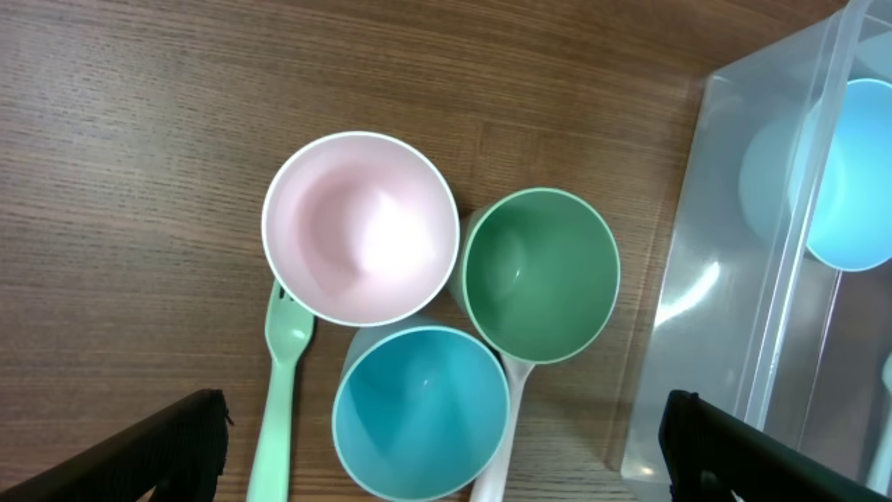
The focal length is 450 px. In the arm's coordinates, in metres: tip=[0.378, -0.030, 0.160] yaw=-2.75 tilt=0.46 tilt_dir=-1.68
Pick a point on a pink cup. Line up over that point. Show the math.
Pink cup: at (360, 227)
Going straight down, the gripper lands at: (392, 322)
Offset right in the image: about -0.009 m
Offset up in the image: about 0.037 m
Image right, in the arm's axes = (cos(yaw), sin(yaw)) = (cos(-2.75), sin(-2.75)) = (-0.924, -0.382)
Image up, in the arm's axes = (-sin(yaw), cos(yaw)) = (0.382, -0.924)
Move = offset right * image right + offset up * image up = -0.009 * (-0.924, -0.382) + 0.037 * (0.382, -0.924) = (0.022, -0.031) m
New position = tip + move = (0.378, -0.030) + (0.022, -0.031) = (0.400, -0.061) m
Length of the move = sqrt(0.022^2 + (-0.031)^2) = 0.038 m
Lined up to begin with (within 0.02 m)? 0.038 >= 0.02, so no
